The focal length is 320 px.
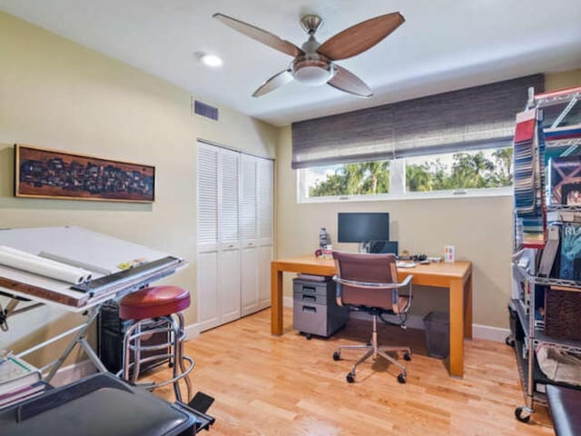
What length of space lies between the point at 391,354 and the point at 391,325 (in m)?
0.73

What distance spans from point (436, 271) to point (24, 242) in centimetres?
265

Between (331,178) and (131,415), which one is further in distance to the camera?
(331,178)

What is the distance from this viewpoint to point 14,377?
107 cm

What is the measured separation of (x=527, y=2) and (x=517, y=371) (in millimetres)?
2457

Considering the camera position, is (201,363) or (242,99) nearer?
(201,363)

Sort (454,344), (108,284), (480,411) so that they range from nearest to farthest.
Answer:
(108,284) < (480,411) < (454,344)

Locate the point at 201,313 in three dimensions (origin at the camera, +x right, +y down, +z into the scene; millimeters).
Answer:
(-892, 966, 3248)

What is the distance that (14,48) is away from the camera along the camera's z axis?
2.00 metres

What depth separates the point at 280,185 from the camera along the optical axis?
4277mm

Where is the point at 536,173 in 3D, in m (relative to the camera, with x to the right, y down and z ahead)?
(1.31, -0.23, 1.72)

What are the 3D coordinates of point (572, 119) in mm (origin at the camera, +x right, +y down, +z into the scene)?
(2121, -741, 2424)

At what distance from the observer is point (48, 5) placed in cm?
189

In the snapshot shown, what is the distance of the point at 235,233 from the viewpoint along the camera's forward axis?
3.67 metres

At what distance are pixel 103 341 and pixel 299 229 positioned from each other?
95.5 inches

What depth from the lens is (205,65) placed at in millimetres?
2611

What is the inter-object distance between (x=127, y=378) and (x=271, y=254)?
2.59 m

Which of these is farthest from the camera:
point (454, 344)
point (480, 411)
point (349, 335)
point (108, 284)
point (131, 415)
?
point (349, 335)

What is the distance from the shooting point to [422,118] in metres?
3.26

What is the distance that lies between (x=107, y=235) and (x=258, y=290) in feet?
6.70

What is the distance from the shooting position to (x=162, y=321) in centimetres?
208

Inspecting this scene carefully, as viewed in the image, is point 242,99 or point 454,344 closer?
point 454,344

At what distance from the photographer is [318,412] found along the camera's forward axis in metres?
1.92
